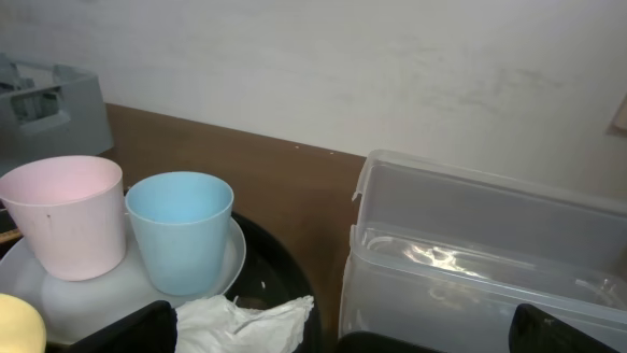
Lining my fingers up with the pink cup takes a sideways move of 0.23 m to the left.
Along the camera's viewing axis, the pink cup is 0.29 m out.
